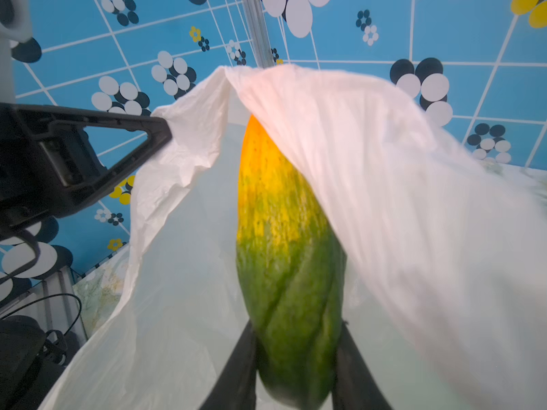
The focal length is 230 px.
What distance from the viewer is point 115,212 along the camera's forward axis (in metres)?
0.597

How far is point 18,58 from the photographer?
1.412 ft

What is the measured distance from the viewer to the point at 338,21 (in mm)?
536

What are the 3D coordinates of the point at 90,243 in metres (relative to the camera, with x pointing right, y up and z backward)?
(-0.432, -0.084, -0.584)

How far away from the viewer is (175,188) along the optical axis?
16.8cm

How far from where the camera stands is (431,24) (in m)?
0.417

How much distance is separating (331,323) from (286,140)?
0.186 feet

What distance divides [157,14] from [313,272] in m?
0.688

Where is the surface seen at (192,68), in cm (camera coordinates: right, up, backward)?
(-21.3, 34.4, -62.0)

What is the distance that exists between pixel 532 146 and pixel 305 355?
61.4 centimetres

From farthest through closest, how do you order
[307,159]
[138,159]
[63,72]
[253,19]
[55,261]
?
[253,19], [55,261], [63,72], [138,159], [307,159]

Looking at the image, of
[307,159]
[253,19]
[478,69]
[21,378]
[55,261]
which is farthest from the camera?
[253,19]

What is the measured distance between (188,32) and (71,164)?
582 millimetres

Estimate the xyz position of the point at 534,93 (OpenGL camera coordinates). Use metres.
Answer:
(0.465, 0.188, -0.366)

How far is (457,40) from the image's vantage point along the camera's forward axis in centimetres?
40.2

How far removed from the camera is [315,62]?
63.9 cm

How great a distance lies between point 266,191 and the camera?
0.071 meters

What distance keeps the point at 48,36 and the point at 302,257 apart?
24.87 inches

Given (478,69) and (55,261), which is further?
(55,261)

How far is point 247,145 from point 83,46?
608 mm

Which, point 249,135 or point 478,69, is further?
point 478,69

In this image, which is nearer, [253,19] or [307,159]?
[307,159]

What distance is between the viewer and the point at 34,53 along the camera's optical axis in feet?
1.437
